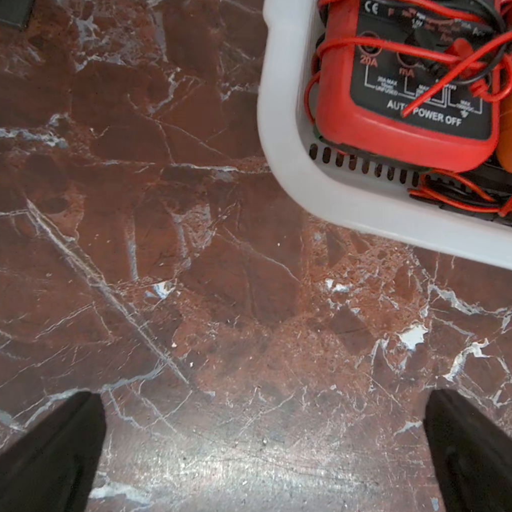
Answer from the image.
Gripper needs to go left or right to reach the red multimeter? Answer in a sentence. To center on the red multimeter, the arm must translate right.
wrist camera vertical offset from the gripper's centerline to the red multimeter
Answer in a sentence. On the wrist cam picture, the red multimeter is away from where the fingers aim, vertically, by 7.2cm up.
